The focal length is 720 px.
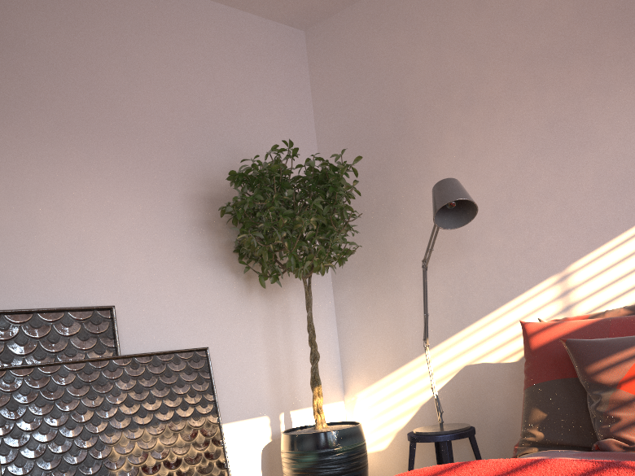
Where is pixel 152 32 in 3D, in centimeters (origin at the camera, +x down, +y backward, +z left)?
(-103, -382, 83)

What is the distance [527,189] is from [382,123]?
1021mm

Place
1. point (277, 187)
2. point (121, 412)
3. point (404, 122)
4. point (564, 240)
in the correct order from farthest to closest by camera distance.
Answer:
point (404, 122)
point (277, 187)
point (564, 240)
point (121, 412)

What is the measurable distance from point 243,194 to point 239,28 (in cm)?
106

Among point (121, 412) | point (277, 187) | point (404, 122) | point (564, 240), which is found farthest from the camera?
point (404, 122)

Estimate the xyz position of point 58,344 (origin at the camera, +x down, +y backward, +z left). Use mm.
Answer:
(451, -3062, 1090)

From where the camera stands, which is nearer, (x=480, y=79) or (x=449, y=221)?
(x=449, y=221)

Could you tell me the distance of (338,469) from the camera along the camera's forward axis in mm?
3395

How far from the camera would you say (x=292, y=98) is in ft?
14.6

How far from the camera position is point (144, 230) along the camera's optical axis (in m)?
3.56

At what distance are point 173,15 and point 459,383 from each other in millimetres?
2437

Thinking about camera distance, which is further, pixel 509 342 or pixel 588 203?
pixel 509 342

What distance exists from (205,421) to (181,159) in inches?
53.0

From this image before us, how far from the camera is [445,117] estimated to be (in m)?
3.83

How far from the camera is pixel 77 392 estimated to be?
298 centimetres

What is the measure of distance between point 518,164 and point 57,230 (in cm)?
216

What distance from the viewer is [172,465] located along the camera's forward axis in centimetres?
316

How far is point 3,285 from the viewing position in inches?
120

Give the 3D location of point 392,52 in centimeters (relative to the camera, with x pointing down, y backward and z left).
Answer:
(-103, -410, -42)

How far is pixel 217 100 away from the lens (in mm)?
4034

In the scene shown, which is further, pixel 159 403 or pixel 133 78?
pixel 133 78

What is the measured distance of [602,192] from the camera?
3192 mm

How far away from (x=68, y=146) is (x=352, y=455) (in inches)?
77.0
